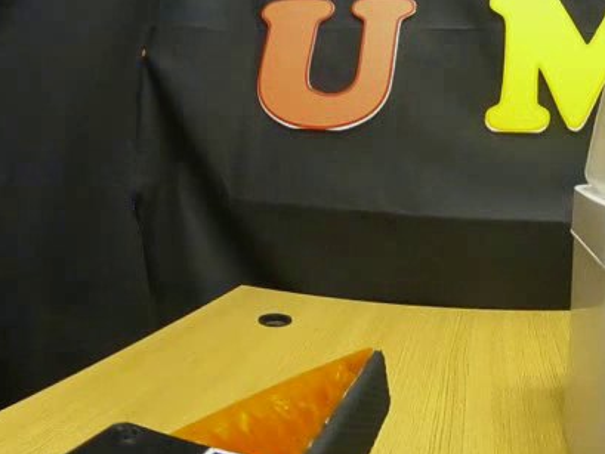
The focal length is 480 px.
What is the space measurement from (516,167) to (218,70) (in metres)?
0.594

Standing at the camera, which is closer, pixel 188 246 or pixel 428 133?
pixel 428 133

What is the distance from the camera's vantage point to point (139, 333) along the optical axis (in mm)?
929

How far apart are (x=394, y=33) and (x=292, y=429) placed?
0.803m

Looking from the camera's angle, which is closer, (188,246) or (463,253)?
(463,253)

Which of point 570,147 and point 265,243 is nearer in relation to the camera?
point 570,147

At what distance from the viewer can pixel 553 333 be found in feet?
2.002

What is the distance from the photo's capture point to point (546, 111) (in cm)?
67.1

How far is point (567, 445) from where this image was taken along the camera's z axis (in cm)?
34.3

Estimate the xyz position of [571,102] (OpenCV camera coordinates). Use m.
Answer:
(0.429, -0.230, 0.650)

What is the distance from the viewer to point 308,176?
2.768ft

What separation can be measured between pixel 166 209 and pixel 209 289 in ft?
0.637

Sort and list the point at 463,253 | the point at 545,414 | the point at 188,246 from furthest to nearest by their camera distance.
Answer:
the point at 188,246 > the point at 463,253 > the point at 545,414

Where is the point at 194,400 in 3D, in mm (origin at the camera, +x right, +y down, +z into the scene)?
(-139, 213, 492)

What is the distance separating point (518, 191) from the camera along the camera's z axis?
70.0 centimetres

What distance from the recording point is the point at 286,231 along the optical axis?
0.878 meters

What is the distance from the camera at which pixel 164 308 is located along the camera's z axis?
3.200ft

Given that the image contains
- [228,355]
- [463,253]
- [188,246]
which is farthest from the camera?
[188,246]

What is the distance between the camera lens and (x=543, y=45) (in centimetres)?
65.5

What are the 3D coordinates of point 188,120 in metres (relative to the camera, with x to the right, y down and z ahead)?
(-0.231, -0.214, 0.879)

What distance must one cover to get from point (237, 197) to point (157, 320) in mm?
355

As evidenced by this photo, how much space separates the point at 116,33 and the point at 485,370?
883 millimetres

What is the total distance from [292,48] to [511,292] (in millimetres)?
636
